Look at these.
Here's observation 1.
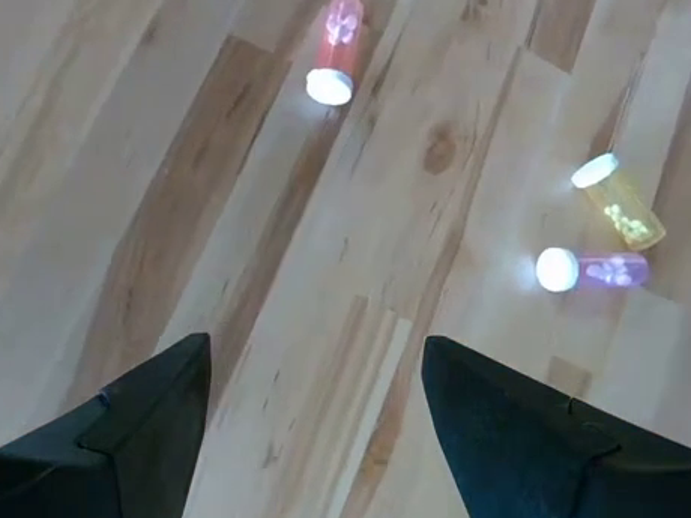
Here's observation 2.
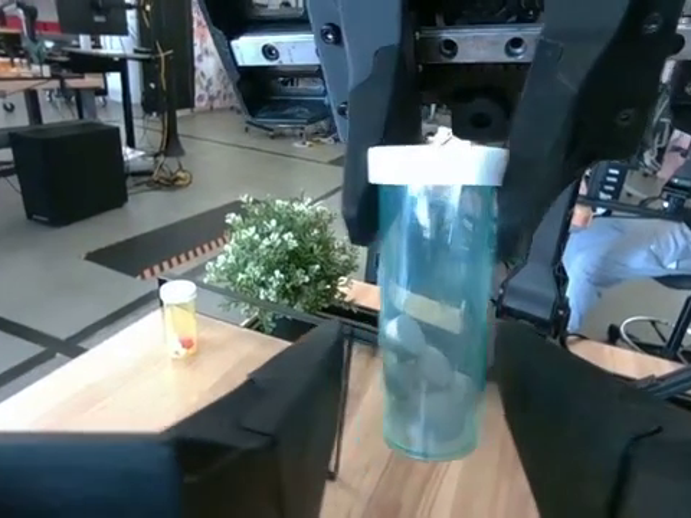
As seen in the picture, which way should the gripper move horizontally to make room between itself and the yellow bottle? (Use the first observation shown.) left
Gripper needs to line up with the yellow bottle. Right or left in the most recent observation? left
